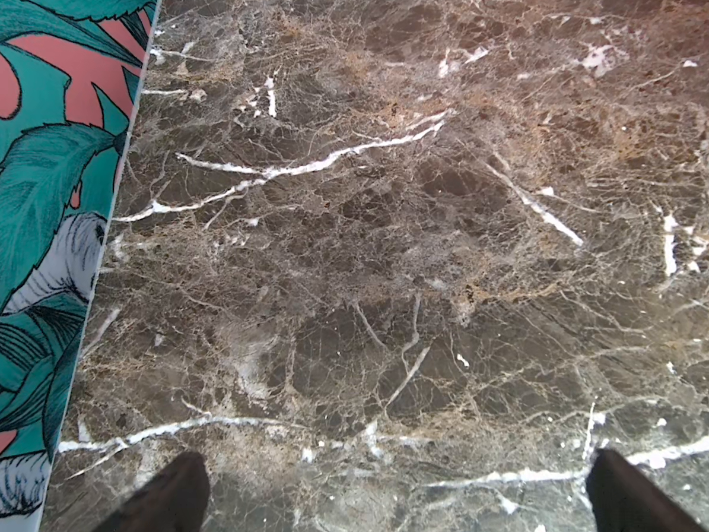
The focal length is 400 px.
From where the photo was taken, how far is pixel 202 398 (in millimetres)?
293

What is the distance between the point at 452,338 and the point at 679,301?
0.467ft

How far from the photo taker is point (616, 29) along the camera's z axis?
28.4 centimetres

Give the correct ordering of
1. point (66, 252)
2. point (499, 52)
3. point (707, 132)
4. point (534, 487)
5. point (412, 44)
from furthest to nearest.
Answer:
point (66, 252)
point (412, 44)
point (499, 52)
point (707, 132)
point (534, 487)

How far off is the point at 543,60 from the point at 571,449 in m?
0.26

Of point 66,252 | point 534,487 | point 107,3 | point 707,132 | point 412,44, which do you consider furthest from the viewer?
point 107,3

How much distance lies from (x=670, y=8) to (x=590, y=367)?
0.884 ft

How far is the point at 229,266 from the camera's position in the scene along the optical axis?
12.38 inches

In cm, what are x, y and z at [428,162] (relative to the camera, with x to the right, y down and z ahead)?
(5.7, -7.4, 29.6)

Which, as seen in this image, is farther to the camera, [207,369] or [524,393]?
[207,369]

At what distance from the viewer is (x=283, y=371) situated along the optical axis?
283 millimetres

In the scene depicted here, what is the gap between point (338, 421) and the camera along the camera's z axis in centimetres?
26.5

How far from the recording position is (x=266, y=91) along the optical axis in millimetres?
351

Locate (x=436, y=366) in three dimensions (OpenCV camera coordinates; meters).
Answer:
(0.054, 0.060, 0.258)

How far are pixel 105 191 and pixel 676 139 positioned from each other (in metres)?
0.49

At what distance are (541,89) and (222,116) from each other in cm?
26.6

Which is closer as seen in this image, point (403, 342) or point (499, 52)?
point (403, 342)

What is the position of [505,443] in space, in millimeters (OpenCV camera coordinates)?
(92, 100, 237)

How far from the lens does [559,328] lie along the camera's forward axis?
244 millimetres

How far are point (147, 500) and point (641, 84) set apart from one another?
0.35m

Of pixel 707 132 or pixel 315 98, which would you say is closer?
pixel 707 132

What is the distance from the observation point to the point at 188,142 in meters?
0.36

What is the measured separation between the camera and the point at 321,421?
0.27 meters
